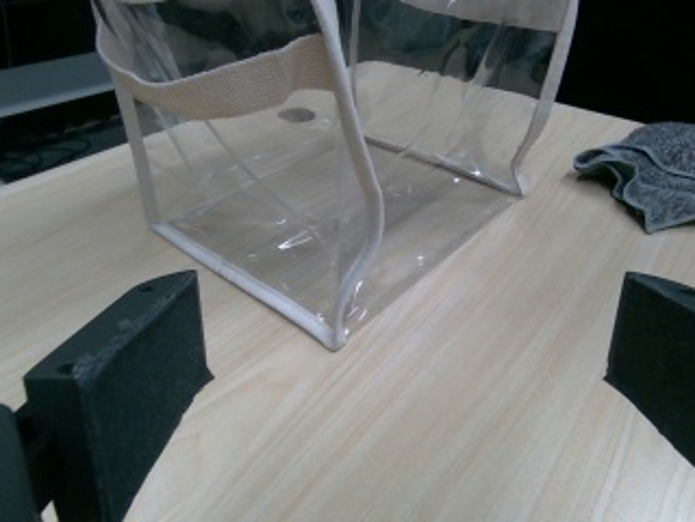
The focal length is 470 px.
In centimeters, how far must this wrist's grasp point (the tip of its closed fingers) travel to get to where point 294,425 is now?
15.8

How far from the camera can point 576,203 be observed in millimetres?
410

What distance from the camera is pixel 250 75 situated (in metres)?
0.199

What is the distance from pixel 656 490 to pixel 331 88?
23.7cm

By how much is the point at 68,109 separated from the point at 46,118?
0.312 ft

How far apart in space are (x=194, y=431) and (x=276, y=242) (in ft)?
0.536

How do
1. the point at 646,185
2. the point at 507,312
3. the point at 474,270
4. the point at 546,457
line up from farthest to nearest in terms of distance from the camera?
the point at 646,185 > the point at 474,270 > the point at 507,312 > the point at 546,457

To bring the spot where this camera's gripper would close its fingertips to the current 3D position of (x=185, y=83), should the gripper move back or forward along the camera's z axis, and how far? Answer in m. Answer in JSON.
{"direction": "forward", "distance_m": 0.092}

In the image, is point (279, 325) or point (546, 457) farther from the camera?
point (279, 325)

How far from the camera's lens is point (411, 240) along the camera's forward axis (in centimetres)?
36.9

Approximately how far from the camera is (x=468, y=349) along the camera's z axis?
283mm

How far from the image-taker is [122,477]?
0.218ft

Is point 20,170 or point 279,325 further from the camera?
point 20,170

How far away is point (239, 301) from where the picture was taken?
31.7 cm

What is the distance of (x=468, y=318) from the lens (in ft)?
0.992

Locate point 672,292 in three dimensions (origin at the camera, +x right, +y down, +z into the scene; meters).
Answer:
(0.057, 0.006, 0.080)

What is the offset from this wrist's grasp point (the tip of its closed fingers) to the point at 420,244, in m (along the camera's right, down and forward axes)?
(0.043, -0.020, 0.252)

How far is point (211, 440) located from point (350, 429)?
0.230 ft

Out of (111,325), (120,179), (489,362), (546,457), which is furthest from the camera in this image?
(120,179)

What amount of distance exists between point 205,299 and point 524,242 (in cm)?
24.2

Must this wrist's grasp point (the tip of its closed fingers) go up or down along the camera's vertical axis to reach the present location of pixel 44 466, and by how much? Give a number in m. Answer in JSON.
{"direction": "down", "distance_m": 0.017}

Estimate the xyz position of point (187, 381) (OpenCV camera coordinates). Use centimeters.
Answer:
(-2.8, 2.2, 8.5)

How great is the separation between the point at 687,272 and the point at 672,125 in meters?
0.208

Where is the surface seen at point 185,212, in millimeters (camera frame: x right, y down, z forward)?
(-135, -41, 402)

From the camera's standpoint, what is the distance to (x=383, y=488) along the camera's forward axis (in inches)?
8.58

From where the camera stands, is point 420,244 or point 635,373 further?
point 420,244

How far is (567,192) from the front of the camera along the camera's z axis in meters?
0.424
